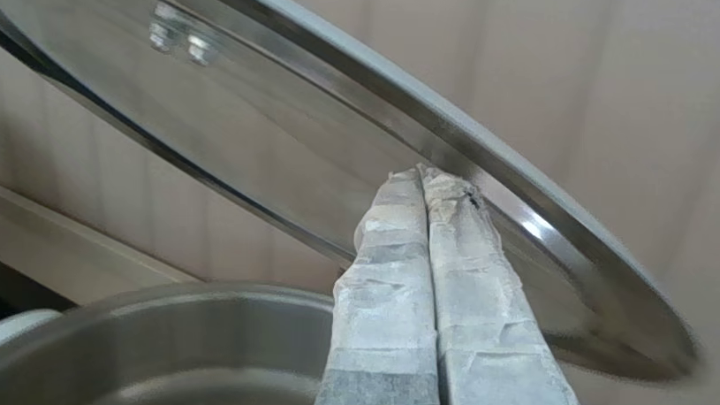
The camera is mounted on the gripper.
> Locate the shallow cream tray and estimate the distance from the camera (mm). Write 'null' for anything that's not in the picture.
null
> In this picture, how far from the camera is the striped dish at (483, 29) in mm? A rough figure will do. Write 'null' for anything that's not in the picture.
null
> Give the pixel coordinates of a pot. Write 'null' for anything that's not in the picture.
(163, 390)
